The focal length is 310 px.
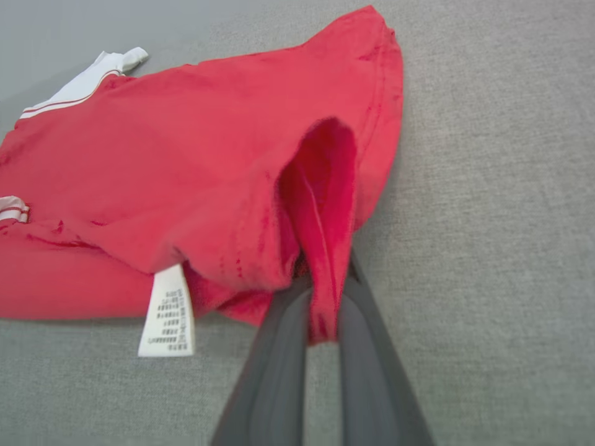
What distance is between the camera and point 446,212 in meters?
0.13

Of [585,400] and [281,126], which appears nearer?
[585,400]

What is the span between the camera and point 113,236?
17.4cm

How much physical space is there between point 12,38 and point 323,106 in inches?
40.25

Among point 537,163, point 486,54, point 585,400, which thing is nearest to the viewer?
point 585,400

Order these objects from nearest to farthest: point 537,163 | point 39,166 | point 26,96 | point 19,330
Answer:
point 537,163, point 19,330, point 39,166, point 26,96

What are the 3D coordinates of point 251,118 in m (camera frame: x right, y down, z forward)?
(-0.030, -0.068, 0.198)

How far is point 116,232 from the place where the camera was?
0.17 metres

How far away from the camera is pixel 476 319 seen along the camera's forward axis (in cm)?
11.0

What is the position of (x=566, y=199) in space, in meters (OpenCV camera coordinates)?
(0.114, -0.010, 0.116)

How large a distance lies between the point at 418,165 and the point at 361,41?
100mm

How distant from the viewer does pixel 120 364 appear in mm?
162

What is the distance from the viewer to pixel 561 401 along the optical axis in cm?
9.0

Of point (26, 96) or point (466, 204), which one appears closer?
point (466, 204)

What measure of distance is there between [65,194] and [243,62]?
0.542ft

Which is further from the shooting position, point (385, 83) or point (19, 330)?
point (19, 330)

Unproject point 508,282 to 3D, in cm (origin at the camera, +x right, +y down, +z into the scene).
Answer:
(8.3, 2.3, 11.1)

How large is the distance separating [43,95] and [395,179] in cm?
49.3

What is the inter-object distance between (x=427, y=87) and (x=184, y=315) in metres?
0.17

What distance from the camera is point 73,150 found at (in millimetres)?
261

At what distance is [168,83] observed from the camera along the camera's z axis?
0.26 m

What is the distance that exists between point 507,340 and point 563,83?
13.8 cm

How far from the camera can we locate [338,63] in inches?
7.60
